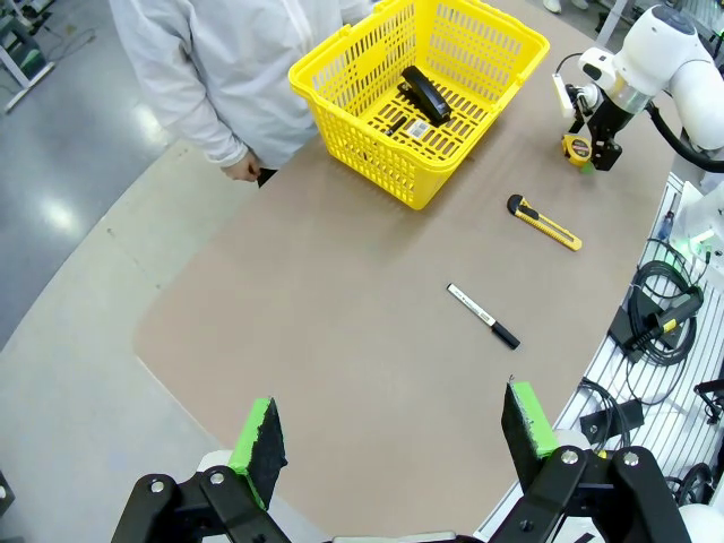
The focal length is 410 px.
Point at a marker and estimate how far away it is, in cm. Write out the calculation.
Pixel: (483, 316)
Edges: (448, 285), (518, 347)
Apparent span = sqrt((518 - 448)^2 + (347 - 285)^2) = 94 px
Real span: about 13.9 cm
Distance from the camera = focal length * real span / apparent span = 410 * 13.9 / 94 = 60.6 cm
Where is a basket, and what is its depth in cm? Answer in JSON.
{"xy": [476, 51], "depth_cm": 62.5}
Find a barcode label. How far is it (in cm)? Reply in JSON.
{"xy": [421, 127], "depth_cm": 68.5}
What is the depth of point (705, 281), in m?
0.741
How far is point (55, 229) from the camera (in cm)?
161.9
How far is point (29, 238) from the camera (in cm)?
160.7
